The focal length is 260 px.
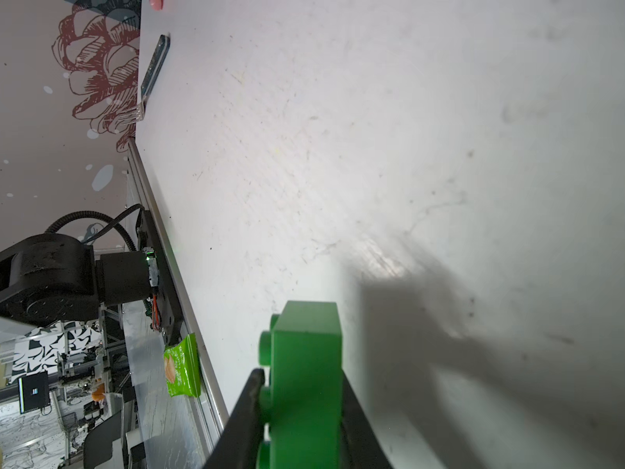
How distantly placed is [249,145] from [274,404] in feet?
0.434

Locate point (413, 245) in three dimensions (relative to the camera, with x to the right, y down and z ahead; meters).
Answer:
(0.033, 0.003, 0.088)

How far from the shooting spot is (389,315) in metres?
0.098

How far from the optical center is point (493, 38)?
69 mm

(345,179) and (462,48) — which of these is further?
(345,179)

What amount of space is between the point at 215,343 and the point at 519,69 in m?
0.246

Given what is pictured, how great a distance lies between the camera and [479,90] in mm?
72

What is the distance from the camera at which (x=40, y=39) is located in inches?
14.79

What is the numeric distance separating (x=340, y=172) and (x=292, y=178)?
32 millimetres

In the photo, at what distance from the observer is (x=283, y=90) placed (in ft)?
0.434

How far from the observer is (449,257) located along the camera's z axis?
0.081 metres

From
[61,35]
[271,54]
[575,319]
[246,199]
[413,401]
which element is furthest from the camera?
[61,35]

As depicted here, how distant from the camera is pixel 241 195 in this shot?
0.172 meters

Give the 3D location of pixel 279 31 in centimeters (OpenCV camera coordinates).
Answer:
(-1.7, -9.6, 13.1)

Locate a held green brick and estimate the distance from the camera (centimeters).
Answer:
(308, 364), 7.8 centimeters

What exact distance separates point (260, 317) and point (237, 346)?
0.047 metres

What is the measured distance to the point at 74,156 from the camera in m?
0.482

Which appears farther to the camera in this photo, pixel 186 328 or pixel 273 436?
pixel 186 328
